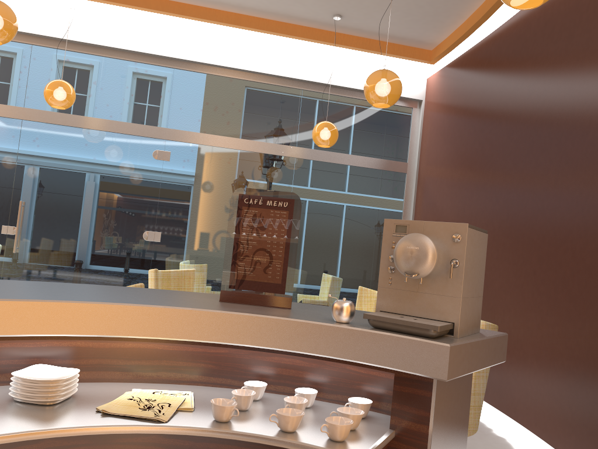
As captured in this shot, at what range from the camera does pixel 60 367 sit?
154 cm

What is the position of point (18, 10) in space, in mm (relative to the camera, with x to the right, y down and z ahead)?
(-3248, -2483, 6007)

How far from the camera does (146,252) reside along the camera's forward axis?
20.7ft

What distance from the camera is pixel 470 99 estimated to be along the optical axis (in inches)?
227

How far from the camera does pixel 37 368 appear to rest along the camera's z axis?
151 cm

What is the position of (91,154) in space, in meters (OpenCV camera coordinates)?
(-2.49, -0.84, 6.20)

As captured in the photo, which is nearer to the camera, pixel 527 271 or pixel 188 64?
pixel 527 271

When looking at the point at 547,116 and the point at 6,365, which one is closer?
the point at 6,365

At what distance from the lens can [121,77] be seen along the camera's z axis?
630 centimetres

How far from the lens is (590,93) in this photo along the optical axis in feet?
12.1

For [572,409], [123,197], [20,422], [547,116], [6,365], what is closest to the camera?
[20,422]

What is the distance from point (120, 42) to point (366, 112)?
10.5ft

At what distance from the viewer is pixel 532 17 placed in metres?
4.70

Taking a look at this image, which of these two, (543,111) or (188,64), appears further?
(188,64)

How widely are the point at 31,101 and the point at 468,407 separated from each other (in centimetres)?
607

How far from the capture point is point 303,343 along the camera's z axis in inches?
61.6

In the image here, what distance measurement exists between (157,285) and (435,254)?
3565mm

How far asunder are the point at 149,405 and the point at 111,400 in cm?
13

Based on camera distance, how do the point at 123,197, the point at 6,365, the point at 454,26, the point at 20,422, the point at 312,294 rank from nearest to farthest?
the point at 20,422 → the point at 6,365 → the point at 454,26 → the point at 123,197 → the point at 312,294

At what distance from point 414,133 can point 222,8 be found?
116 inches

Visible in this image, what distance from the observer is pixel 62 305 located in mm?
1457

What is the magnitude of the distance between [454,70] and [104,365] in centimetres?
571

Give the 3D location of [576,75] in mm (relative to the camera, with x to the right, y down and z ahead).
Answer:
(2092, -1120, 3901)
